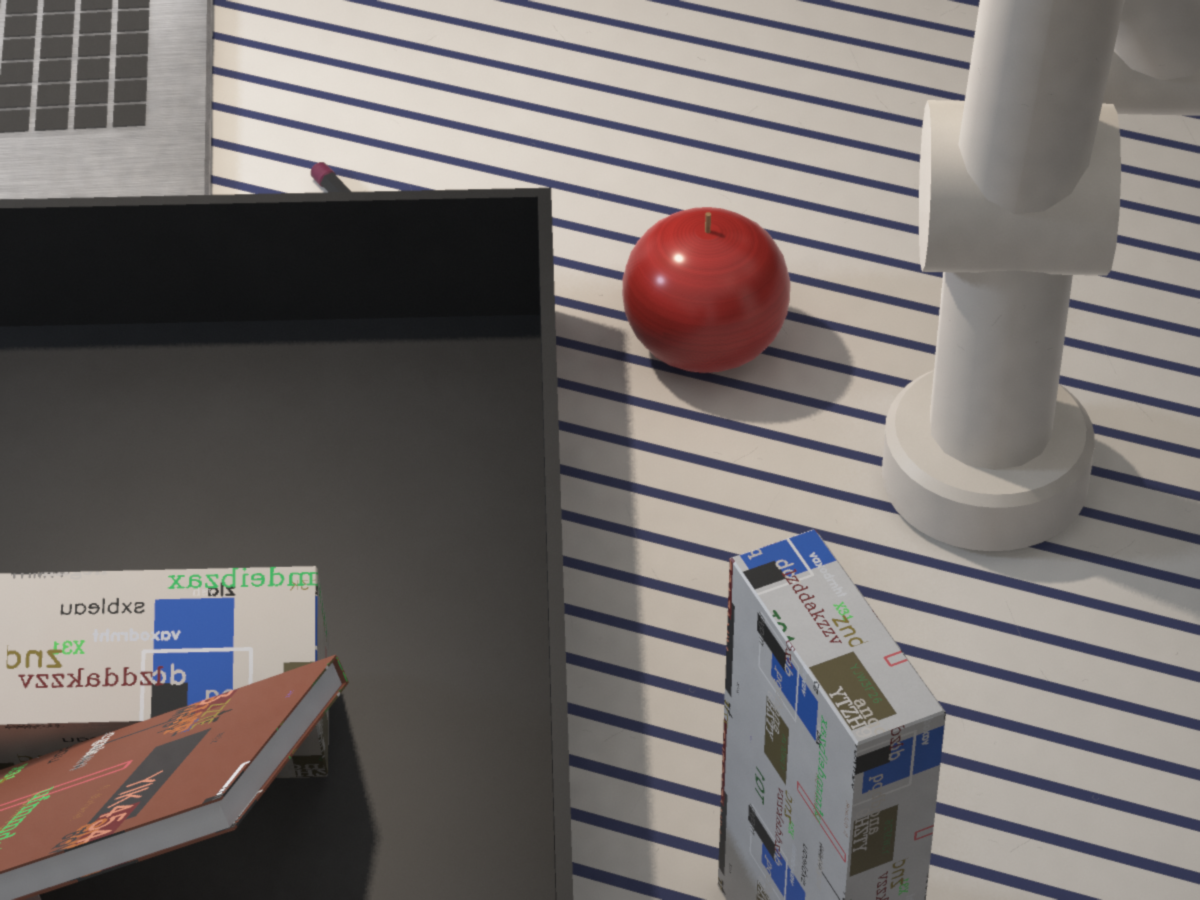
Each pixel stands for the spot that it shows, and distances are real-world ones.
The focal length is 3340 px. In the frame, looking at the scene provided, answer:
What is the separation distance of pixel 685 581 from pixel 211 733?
0.930ft

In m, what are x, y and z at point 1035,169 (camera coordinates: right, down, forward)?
(0.169, -0.109, 1.301)

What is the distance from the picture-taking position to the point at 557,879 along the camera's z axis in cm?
123.1

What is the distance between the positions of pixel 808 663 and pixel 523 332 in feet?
1.41

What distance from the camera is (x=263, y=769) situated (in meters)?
1.18

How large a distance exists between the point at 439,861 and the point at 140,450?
0.27 m

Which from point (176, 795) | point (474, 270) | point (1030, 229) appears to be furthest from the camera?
point (474, 270)

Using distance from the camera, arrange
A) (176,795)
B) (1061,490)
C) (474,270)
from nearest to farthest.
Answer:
(176,795)
(1061,490)
(474,270)

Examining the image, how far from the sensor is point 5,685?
1.30 metres

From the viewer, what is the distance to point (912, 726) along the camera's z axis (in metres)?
1.14

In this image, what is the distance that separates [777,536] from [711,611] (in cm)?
5.3

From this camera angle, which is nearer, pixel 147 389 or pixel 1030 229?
pixel 1030 229

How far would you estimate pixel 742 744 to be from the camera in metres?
1.24

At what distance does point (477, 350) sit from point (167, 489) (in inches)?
6.36

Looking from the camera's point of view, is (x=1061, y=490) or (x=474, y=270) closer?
(x=1061, y=490)

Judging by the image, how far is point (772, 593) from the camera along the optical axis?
46.31 inches

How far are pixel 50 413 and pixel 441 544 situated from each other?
19.7 cm

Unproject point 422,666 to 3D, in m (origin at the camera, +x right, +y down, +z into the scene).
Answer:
(-0.074, 0.091, 1.401)

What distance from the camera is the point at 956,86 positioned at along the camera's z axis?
1.68m

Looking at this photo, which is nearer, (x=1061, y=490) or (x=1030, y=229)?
(x=1030, y=229)

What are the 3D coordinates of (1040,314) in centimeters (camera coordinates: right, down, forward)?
(18.1, -5.6, 137.8)

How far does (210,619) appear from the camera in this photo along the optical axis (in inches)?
51.67

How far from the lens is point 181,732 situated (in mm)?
1246
